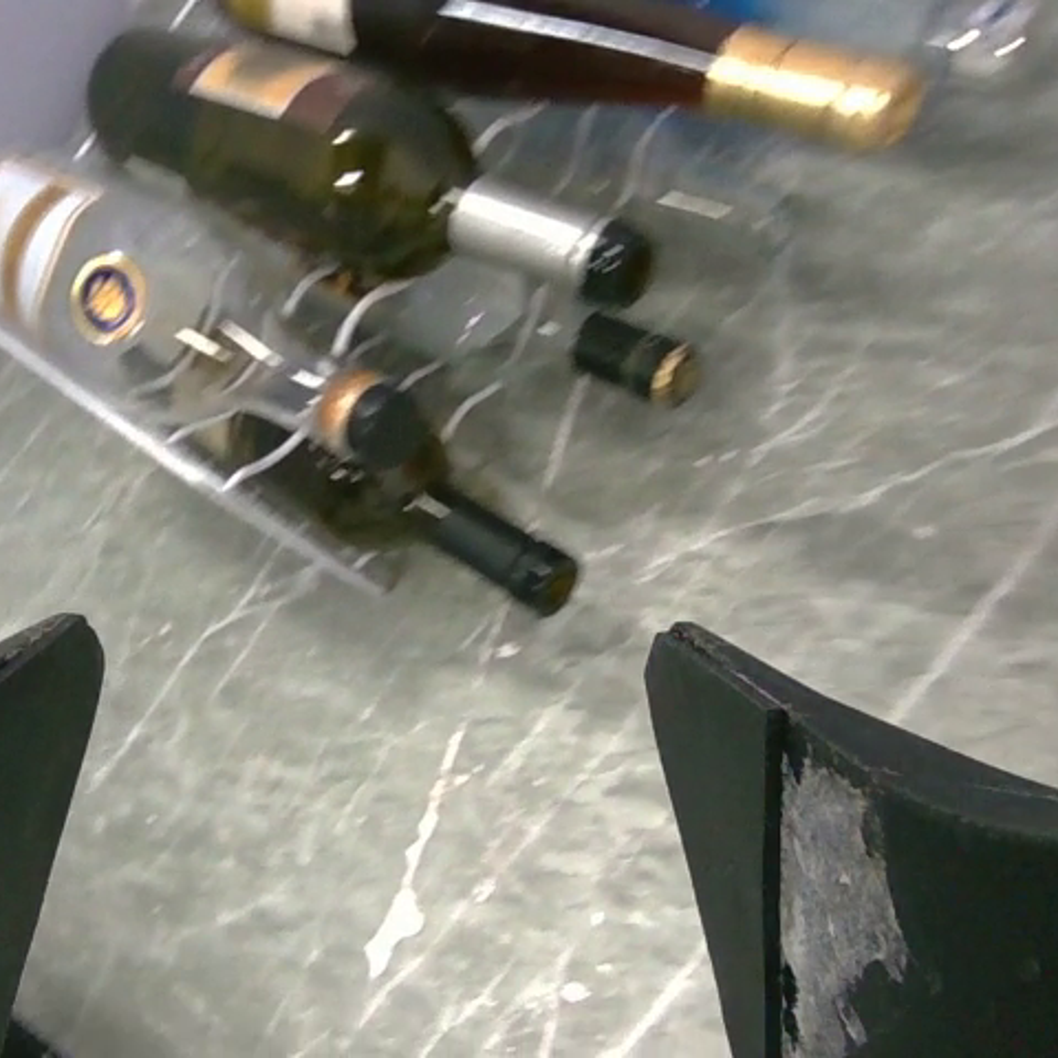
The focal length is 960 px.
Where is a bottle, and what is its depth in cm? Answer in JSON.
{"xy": [325, 153], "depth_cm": 35.4}
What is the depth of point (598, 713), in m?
0.407
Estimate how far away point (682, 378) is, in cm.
38.8
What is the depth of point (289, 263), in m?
0.380
